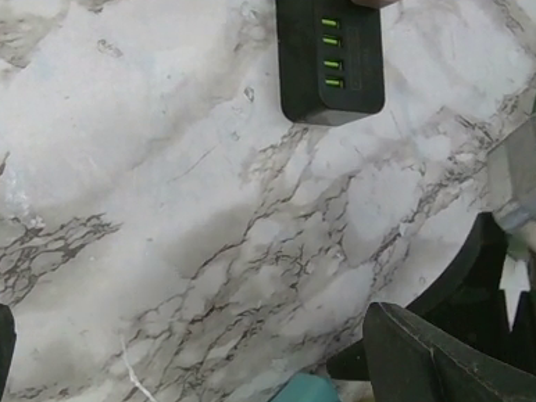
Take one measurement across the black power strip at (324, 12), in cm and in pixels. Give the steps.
Actual size ≈ 5.5 cm
Endpoints: (277, 15), (377, 9)
Size in pixels = √((377 - 277)² + (15 - 9)²) = 100 px
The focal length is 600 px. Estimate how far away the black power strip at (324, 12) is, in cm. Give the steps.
Distance = focal length × actual size / size in pixels = 600 × 5.5 / 100 = 33.0 cm
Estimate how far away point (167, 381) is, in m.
0.289
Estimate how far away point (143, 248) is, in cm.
28.6
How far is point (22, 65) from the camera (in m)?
0.259
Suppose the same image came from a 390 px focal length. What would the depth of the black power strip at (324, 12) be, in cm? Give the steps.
Distance = focal length × actual size / size in pixels = 390 × 5.5 / 100 = 21.4 cm
